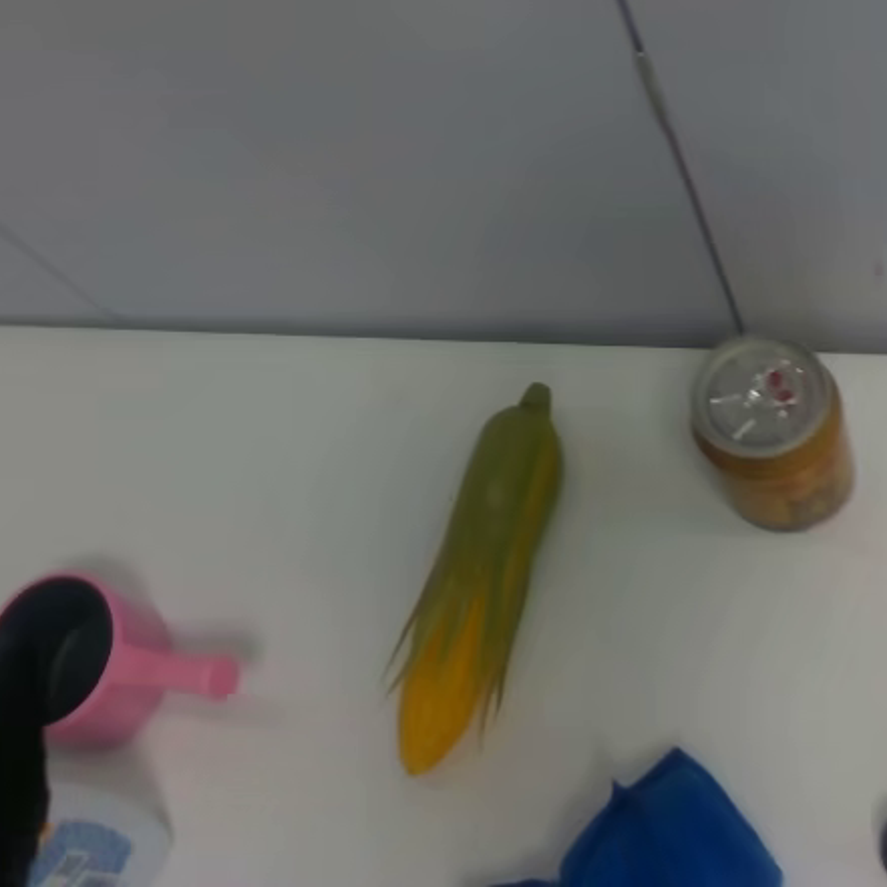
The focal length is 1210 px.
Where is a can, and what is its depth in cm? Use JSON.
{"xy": [769, 425], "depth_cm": 51.3}
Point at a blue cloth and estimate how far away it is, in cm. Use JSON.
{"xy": [670, 831], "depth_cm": 48.7}
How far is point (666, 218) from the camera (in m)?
0.53
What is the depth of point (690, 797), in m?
0.49
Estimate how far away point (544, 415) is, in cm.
61.1
